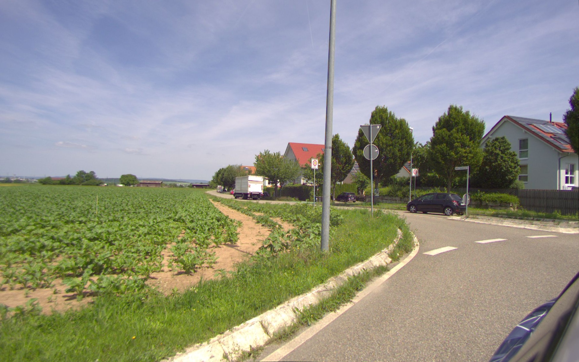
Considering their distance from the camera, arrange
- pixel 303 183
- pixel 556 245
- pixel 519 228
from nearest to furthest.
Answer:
pixel 556 245, pixel 519 228, pixel 303 183

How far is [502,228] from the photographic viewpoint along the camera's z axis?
11.7 meters

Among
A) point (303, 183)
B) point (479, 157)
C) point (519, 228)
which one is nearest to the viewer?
point (519, 228)

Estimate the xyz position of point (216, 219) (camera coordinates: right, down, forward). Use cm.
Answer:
(-342, 198, 1488)

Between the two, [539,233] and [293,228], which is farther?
[293,228]

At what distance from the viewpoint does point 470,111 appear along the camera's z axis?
2382 cm

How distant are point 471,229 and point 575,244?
11.1ft

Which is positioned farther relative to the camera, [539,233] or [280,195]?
[280,195]

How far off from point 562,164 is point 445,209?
65.9 feet

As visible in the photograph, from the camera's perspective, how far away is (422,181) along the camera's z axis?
34.4m

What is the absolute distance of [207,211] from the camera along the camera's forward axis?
58.6ft

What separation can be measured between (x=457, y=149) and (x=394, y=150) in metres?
5.67

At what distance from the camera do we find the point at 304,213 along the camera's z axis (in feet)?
59.6

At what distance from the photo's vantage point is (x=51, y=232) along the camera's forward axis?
10054mm

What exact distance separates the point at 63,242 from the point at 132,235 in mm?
1839

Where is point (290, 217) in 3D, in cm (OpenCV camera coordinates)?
(29, 233, 1813)

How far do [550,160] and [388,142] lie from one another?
17.4 metres

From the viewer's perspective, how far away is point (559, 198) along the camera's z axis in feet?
78.7

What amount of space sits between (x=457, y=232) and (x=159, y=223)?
10.9 metres

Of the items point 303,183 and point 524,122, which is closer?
point 524,122

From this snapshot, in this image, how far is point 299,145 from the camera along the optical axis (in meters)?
64.1

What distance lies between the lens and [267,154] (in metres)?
50.4

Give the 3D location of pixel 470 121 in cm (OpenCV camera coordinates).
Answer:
(1456, -425, 2354)
